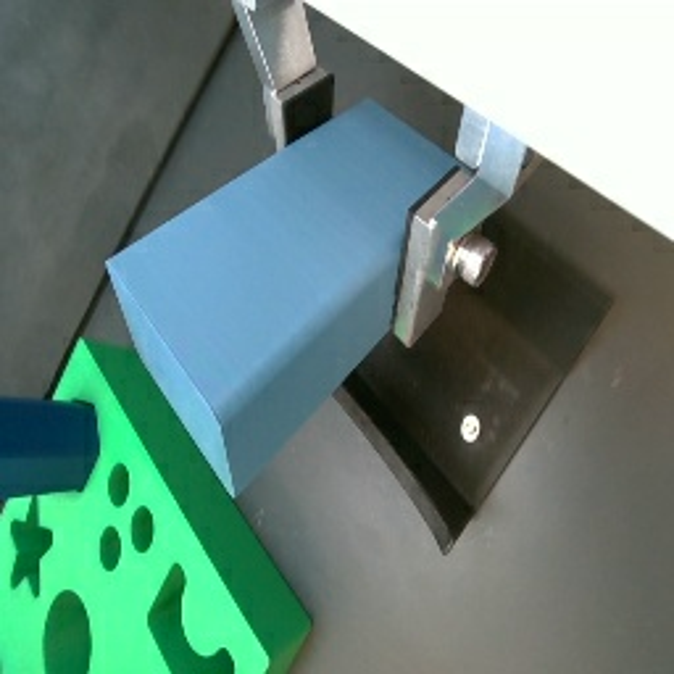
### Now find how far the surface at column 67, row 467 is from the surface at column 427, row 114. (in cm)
My estimate is 29.6 cm.

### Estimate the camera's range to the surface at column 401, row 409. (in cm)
24.4 cm.

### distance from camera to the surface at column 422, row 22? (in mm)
The depth is 73 mm.

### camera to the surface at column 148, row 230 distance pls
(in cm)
Roughly 36.9 cm.

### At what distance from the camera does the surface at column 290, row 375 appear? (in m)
Close to 0.107 m.

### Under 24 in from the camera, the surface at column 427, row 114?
yes

